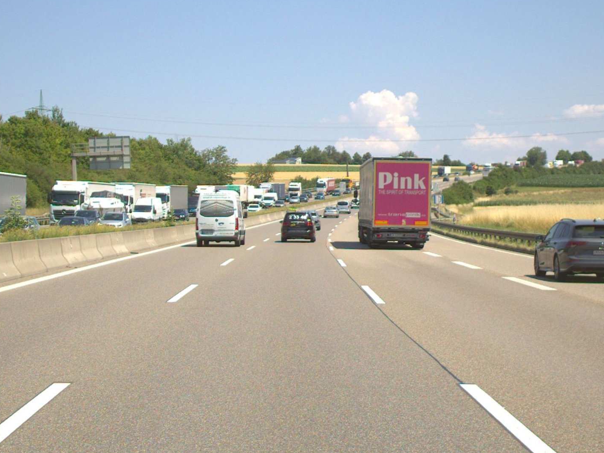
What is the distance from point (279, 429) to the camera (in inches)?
400

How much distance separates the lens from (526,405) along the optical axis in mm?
11637

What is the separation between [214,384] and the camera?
12849 millimetres

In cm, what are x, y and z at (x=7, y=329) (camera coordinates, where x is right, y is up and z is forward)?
(-370, -129, 1824)

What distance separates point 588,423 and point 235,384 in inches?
137

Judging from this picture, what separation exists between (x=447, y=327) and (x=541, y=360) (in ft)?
13.6

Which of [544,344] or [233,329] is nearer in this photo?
[544,344]

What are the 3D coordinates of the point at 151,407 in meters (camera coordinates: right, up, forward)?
(-1.17, -1.40, 11.31)

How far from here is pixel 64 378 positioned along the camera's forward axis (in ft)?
43.2

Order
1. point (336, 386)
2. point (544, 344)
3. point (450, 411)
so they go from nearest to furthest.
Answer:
point (450, 411) < point (336, 386) < point (544, 344)

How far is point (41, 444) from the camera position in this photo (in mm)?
9513

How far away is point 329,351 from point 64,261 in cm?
2270

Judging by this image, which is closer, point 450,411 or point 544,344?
point 450,411

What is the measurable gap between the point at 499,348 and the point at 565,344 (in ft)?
3.56

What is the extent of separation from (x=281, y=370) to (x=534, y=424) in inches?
150

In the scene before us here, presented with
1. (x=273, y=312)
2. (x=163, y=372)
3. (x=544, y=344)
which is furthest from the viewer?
(x=273, y=312)

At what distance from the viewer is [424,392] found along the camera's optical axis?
1237cm

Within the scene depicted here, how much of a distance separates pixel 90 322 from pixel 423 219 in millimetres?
43608

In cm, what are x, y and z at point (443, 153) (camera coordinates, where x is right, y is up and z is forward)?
(602, 310, 6203)

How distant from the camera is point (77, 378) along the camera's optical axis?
13098mm

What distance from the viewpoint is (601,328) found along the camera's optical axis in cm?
1947

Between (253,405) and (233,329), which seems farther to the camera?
(233,329)

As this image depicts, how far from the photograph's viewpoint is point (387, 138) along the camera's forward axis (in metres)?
62.1
